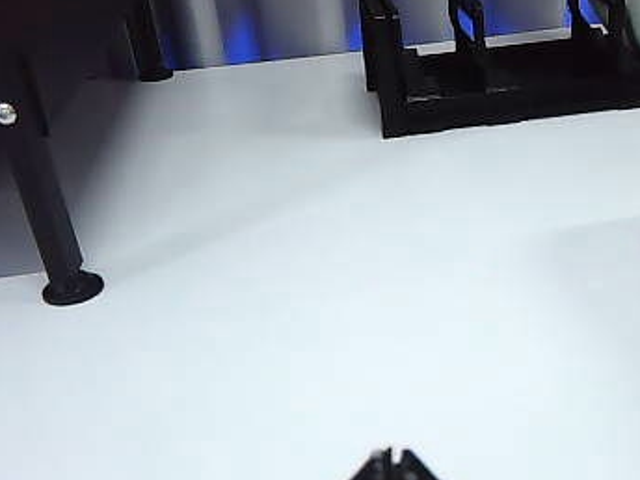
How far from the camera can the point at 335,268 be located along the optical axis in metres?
0.413

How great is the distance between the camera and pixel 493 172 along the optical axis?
0.498 meters

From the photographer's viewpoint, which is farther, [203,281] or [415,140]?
[415,140]

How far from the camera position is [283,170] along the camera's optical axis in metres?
0.531

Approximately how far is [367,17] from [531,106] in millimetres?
129

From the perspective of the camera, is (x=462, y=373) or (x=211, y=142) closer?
(x=462, y=373)

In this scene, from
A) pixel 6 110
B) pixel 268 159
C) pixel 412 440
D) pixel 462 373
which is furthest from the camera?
pixel 268 159

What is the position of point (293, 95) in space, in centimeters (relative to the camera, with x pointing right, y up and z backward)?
(-2.0, 11.1, -66.7)

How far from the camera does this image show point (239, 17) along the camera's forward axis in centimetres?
77.3

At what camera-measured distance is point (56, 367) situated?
1.191 feet

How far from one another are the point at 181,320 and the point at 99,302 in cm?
4.7

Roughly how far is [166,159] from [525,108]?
239 millimetres

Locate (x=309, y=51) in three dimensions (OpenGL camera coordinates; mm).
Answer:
(-8, 168, -775)

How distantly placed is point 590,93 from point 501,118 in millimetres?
62

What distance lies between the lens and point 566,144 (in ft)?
1.710

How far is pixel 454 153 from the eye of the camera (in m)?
0.527

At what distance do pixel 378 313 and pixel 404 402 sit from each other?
0.065m

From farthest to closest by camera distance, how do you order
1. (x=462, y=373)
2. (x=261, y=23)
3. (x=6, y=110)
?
(x=261, y=23), (x=6, y=110), (x=462, y=373)

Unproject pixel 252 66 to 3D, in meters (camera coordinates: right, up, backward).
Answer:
(-0.057, 0.149, -0.750)

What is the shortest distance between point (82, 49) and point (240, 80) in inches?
9.62

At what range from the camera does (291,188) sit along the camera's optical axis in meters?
0.506

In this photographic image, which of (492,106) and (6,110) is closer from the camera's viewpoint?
(6,110)

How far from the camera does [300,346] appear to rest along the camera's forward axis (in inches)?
14.04
